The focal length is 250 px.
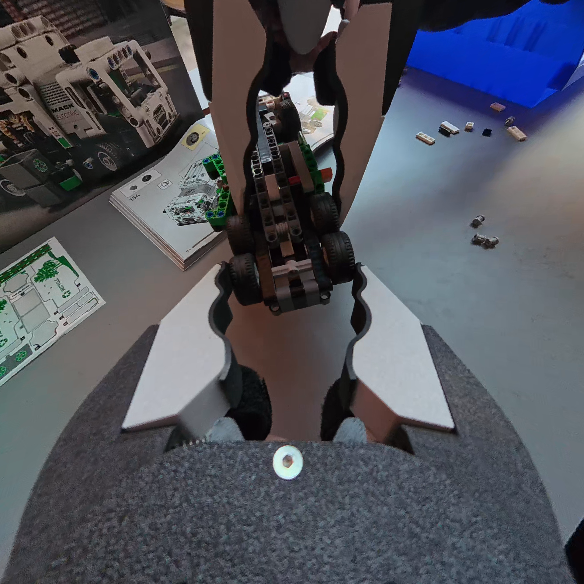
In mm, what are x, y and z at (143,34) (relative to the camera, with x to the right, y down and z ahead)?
(-165, -286, 272)

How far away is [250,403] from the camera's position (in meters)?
0.094

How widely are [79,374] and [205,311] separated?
0.672 ft

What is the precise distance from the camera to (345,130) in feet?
0.431

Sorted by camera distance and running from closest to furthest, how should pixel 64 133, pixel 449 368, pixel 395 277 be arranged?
pixel 449 368
pixel 395 277
pixel 64 133

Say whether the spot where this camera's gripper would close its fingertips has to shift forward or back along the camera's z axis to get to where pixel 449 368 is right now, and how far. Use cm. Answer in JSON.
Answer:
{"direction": "back", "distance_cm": 7.8}

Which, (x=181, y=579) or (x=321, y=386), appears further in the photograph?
(x=321, y=386)

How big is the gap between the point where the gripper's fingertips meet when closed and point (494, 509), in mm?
126

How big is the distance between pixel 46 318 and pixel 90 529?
0.977ft

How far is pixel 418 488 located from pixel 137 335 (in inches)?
9.72

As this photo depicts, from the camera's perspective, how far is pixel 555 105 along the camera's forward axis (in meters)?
0.315

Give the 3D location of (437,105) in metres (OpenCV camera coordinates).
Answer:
(0.204, -0.262, 0.344)

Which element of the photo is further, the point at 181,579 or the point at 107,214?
the point at 107,214

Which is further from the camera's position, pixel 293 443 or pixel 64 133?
pixel 64 133

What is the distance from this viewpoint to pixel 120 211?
31.2 cm

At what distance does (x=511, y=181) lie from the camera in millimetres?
263

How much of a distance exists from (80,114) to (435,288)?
0.418 m

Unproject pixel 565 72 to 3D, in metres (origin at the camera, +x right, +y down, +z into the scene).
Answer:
(0.305, -0.245, 0.273)

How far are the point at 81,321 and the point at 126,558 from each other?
0.273 m

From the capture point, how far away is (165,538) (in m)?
0.040

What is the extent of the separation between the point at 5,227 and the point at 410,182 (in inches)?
18.70

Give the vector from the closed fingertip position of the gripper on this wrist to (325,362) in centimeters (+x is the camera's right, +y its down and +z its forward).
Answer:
(2.7, 7.1, 4.5)

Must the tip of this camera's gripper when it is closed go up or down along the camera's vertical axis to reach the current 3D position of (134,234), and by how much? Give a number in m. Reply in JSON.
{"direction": "up", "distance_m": 0.054}

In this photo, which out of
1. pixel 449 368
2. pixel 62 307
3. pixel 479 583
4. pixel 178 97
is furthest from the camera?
pixel 178 97

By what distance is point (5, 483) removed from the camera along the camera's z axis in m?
0.182

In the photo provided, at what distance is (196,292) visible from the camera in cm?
10.8

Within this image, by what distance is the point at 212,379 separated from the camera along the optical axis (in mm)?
71
